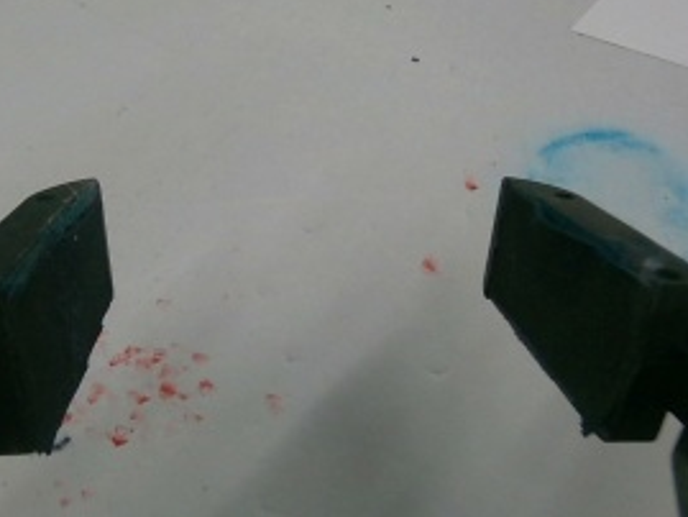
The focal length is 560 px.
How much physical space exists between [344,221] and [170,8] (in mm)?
143

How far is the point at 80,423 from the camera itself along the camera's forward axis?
13.8 centimetres

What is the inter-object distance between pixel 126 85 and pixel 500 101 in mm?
139

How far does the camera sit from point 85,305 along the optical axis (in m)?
0.092

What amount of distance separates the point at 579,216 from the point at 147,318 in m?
0.113

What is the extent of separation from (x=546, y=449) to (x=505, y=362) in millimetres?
21

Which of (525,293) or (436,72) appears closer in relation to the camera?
(525,293)

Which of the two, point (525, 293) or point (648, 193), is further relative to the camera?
point (648, 193)

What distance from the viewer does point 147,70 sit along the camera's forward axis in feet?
0.701

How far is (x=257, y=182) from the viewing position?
0.577ft

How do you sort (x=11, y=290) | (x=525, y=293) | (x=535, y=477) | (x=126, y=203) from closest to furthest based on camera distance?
(x=11, y=290), (x=525, y=293), (x=535, y=477), (x=126, y=203)

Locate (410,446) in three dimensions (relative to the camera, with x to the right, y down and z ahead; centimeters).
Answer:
(1.5, 4.3, 12.9)

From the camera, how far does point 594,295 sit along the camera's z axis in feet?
0.286

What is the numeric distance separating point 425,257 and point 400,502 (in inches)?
2.48

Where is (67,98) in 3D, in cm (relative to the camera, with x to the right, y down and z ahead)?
(-11.1, -6.5, 21.0)

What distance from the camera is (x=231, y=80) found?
0.203m

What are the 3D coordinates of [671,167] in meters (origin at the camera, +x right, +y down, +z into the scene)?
(0.088, -0.025, 0.163)

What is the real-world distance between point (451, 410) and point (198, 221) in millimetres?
92

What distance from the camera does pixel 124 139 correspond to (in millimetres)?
194

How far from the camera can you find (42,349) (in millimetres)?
76

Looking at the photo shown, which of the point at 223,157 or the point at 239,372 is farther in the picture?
the point at 223,157

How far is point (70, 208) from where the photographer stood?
89mm

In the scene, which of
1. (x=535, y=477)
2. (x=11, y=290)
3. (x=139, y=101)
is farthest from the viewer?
(x=139, y=101)
